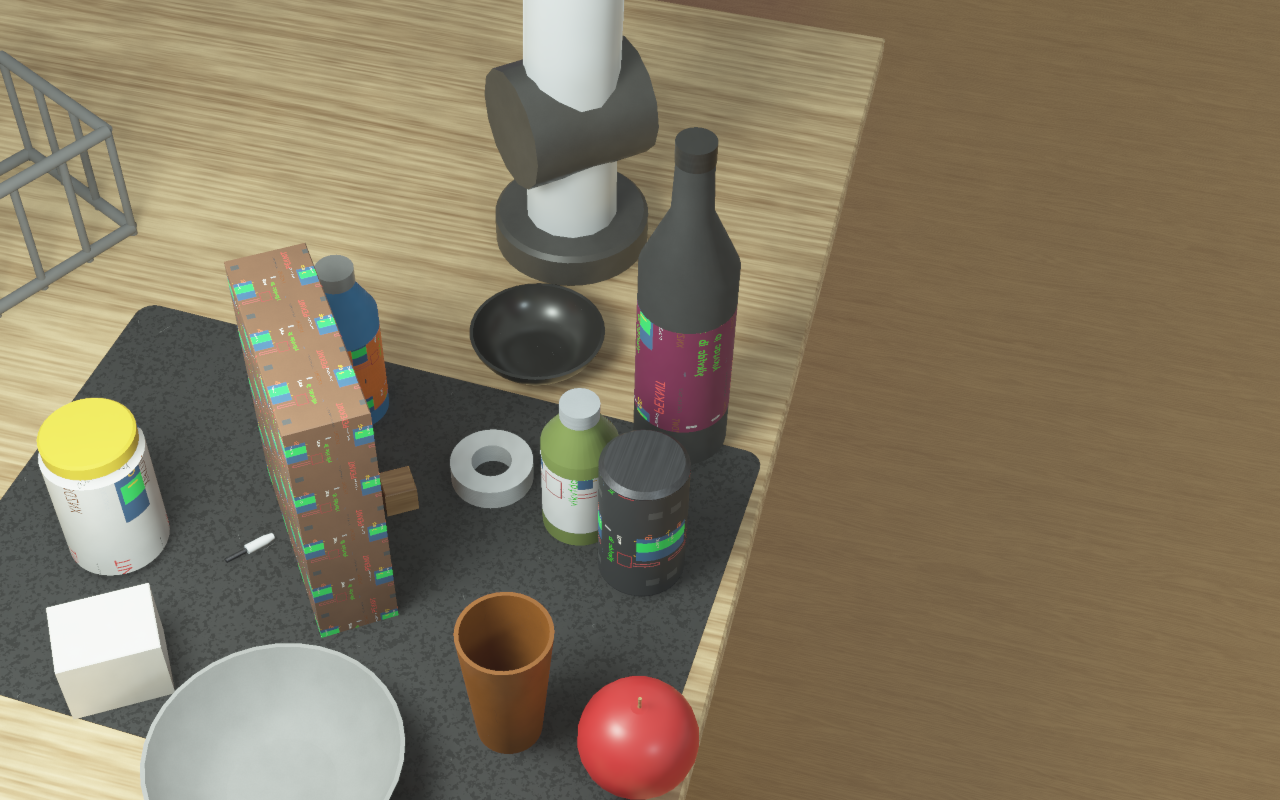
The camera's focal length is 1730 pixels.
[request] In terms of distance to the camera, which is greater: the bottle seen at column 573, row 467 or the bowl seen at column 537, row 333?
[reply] bowl
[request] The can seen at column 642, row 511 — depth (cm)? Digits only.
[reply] 122
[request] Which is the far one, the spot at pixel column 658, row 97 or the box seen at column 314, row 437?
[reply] spot at pixel column 658, row 97
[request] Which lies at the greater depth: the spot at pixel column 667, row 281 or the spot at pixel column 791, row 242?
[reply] spot at pixel column 791, row 242
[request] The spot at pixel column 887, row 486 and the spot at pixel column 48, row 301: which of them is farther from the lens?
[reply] spot at pixel column 887, row 486
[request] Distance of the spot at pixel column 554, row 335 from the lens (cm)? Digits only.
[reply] 148
